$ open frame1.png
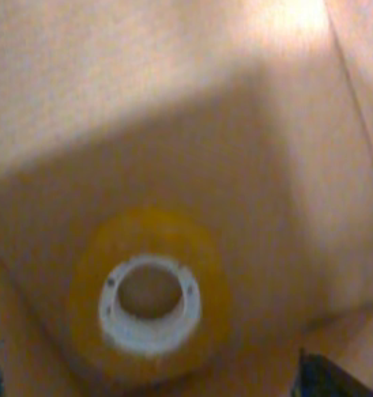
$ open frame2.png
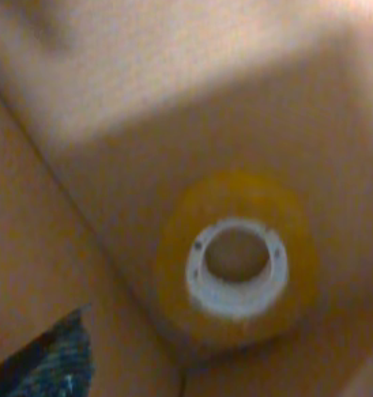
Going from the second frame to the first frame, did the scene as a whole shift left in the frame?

yes

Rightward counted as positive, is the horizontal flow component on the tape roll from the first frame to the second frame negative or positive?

positive

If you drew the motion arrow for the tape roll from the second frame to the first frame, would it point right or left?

left

